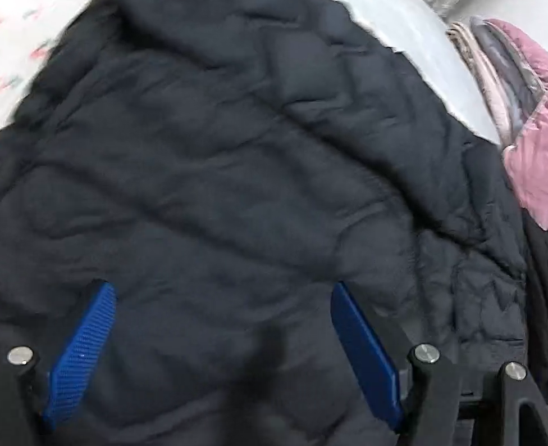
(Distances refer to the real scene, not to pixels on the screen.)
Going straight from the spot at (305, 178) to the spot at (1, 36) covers twenty-two centimetres.
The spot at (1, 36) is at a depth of fifteen centimetres.
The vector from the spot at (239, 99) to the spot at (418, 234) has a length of nineteen centimetres.
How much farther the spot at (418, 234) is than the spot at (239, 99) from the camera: nine centimetres.
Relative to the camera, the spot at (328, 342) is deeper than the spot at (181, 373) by five centimetres.
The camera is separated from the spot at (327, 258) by twenty-one centimetres.
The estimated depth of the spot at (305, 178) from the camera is twenty-one centimetres.
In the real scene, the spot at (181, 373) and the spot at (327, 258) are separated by eleven centimetres, point to point.
